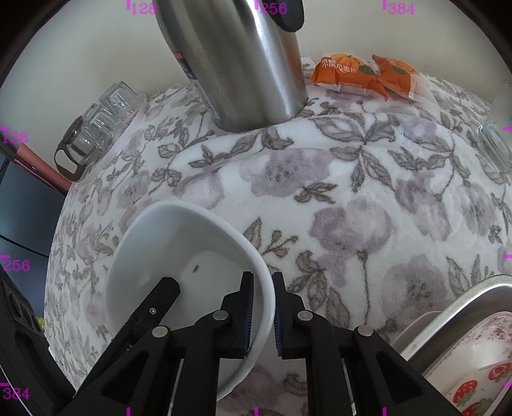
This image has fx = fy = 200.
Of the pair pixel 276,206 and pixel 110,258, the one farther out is pixel 110,258.
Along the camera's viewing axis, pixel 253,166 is 177 mm out.
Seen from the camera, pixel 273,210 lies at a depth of 162 mm.
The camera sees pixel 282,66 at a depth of 141 mm.
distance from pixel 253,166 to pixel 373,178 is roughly 109 mm
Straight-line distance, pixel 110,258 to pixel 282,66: 288 mm.
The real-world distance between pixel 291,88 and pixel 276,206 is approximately 128 mm.
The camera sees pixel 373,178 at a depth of 146 mm.
